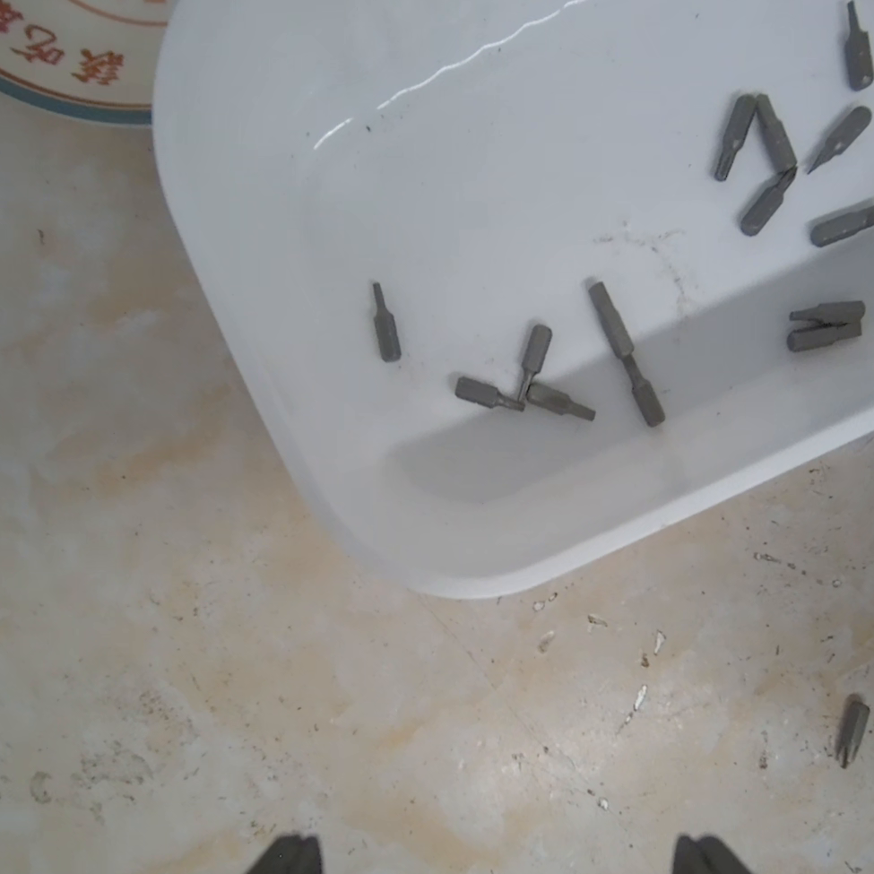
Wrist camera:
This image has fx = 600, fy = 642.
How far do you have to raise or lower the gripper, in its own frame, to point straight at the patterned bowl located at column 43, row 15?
13.0 centimetres up.

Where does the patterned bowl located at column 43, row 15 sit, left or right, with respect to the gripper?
Left.

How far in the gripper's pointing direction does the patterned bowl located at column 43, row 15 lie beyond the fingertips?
17.4 centimetres.

